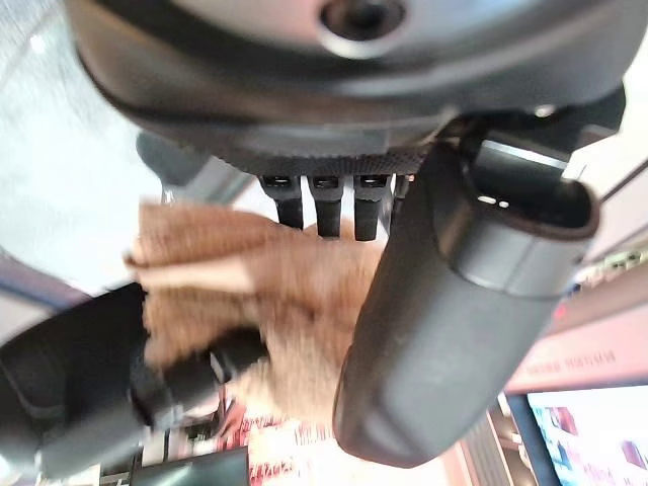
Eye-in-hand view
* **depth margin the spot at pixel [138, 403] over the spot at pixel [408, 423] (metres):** 0.068
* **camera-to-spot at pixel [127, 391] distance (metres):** 0.153
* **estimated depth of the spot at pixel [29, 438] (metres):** 0.138
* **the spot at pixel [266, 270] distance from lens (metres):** 0.143
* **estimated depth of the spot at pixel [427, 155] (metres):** 0.063
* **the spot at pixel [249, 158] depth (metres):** 0.078
